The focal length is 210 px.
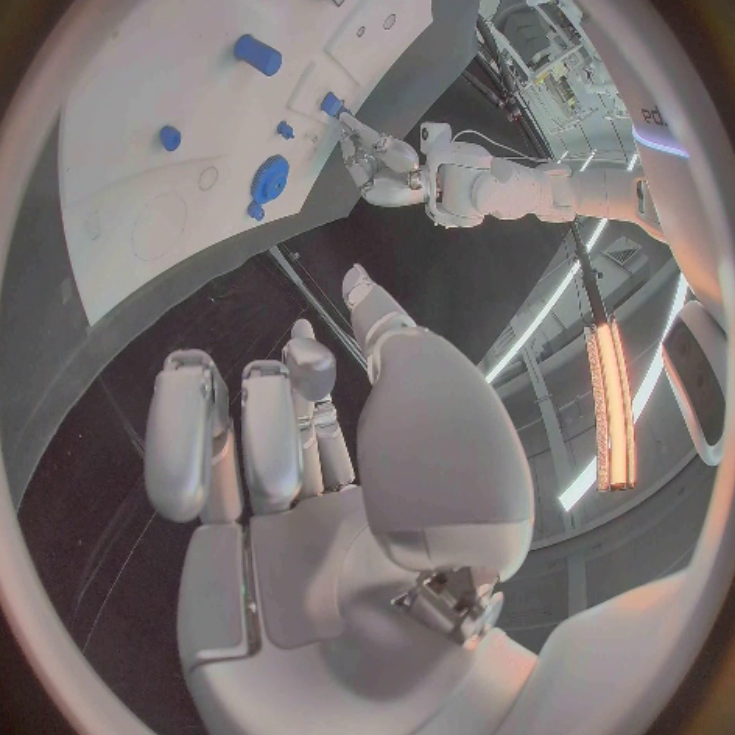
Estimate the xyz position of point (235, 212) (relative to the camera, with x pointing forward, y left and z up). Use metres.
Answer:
(0.219, 0.176, 0.168)

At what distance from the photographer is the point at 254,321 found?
2.482 feet

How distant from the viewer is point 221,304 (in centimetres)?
64.1

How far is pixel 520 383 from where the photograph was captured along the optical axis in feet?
8.219

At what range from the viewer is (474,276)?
1121mm

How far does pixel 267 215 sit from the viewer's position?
0.297 meters

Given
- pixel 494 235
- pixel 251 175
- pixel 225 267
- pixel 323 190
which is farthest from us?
pixel 494 235

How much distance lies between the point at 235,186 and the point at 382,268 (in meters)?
0.988

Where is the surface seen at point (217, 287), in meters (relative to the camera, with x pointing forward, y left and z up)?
(0.620, 0.543, 0.234)

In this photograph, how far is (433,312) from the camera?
3.943ft

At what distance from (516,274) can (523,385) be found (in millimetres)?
1935

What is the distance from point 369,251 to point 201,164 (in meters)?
1.020

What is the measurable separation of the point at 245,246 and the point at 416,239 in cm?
97.4

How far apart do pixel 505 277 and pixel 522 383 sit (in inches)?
78.30

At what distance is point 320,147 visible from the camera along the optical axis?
0.888 ft

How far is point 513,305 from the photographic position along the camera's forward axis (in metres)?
1.179

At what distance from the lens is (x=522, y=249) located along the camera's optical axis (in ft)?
3.442

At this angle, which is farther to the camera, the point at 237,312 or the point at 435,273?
the point at 435,273

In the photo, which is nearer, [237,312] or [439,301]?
[237,312]

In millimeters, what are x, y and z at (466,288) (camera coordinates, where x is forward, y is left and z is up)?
(1150, -596, 376)

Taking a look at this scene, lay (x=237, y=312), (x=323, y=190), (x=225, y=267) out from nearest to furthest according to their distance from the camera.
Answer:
(x=225, y=267) < (x=323, y=190) < (x=237, y=312)

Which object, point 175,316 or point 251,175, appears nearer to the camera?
point 251,175

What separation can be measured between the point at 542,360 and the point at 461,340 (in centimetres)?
222.3
